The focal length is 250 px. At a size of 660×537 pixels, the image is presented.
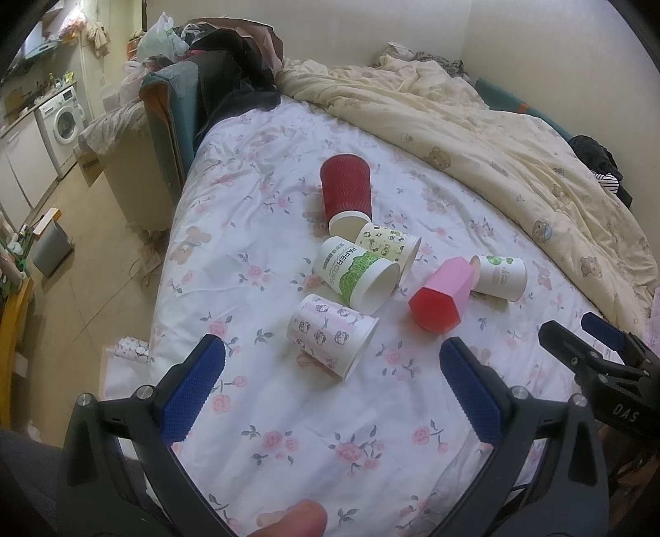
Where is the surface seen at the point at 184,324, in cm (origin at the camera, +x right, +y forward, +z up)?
(-15.8, 23.5, -6.3)

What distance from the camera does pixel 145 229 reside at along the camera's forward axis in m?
0.850

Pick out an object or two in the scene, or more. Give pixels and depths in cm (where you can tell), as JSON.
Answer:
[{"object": "tiled floor", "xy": [95, 264]}, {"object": "floral bedsheet", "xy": [288, 413], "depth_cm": 21.2}, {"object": "pink-print paper cup", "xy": [330, 335], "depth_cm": 21.7}, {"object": "grey bin", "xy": [51, 244]}, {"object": "red ribbed cup", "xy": [345, 186], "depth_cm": 36.0}, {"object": "pink faceted cup", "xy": [441, 293], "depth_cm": 25.9}]

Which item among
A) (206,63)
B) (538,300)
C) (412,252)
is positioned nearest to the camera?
(412,252)

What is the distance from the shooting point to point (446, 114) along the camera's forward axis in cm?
69.0

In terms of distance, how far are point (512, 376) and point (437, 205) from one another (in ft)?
1.129

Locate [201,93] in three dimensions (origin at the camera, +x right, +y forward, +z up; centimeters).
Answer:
(-30.0, 42.7, 39.3)

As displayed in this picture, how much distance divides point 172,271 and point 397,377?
301 millimetres

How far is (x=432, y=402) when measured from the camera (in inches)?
9.38

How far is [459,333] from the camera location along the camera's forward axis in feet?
0.964

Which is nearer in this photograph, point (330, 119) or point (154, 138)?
point (154, 138)

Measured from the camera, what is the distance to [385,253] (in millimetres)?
301

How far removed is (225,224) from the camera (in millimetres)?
335

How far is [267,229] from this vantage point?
0.352m

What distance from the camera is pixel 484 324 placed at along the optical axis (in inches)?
12.05

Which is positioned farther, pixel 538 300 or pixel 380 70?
pixel 380 70

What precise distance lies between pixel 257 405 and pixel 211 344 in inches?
5.96

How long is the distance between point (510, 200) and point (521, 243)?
0.095 metres
